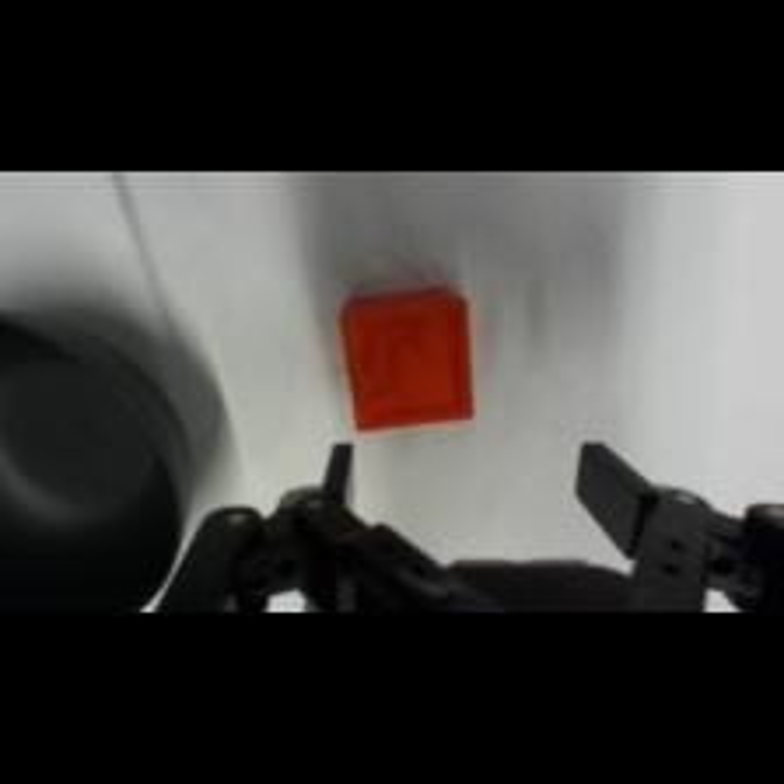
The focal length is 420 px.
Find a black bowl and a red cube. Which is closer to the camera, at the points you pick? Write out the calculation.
Black bowl: at (96, 460), depth ≈ 24.9 cm
Red cube: at (407, 358), depth ≈ 18.2 cm
Comparison: 18.2 < 24.9
Closer to the camera: red cube
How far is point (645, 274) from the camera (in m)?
0.221
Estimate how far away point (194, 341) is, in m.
0.229
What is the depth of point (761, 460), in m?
0.255
